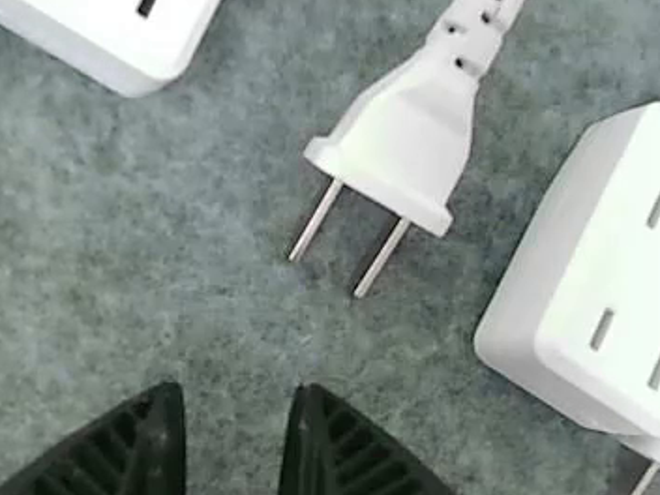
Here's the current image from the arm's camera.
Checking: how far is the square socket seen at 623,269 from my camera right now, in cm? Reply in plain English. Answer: From where the picture was taken, the square socket seen at 623,269 is about 14.5cm away.
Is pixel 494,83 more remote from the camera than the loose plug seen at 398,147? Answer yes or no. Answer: Yes
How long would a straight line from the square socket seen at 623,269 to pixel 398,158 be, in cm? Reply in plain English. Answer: Between the square socket seen at 623,269 and pixel 398,158, the distance is 4.2cm.
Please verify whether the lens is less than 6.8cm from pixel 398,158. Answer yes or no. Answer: No
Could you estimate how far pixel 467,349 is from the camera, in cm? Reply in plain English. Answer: By my estimate, pixel 467,349 is 15.7cm from the camera.
